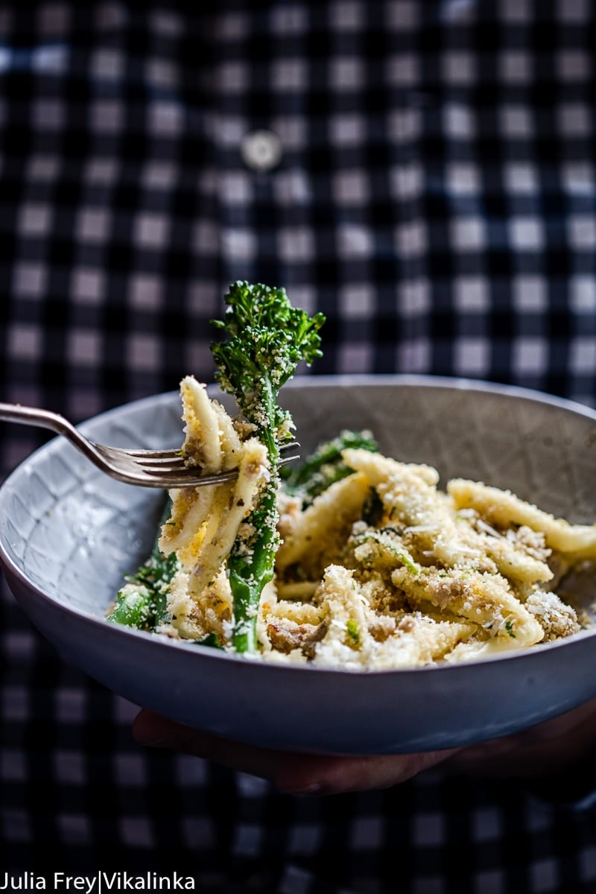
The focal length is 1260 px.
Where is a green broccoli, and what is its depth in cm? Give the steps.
Location: (256, 394)
Edges: (249, 649), (267, 287)
Size in pixels = sqrt((267 - 249)^2 + (649 - 287)^2) = 362 px
True size ≈ 12.3 cm
Depth = focal length * true size / size in pixels = 1260 * 12.3 / 362 = 42.8 cm
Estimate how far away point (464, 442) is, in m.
0.546
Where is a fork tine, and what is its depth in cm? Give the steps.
Location: (179, 460)
Edges: (129, 455), (296, 453)
Size in pixels = sqrt((296 - 129)^2 + (455 - 453)^2) = 167 px
True size ≈ 5.6 cm
Depth = focal length * true size / size in pixels = 1260 * 5.6 / 167 = 42.3 cm
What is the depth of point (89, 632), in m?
0.376
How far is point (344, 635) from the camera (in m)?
0.389
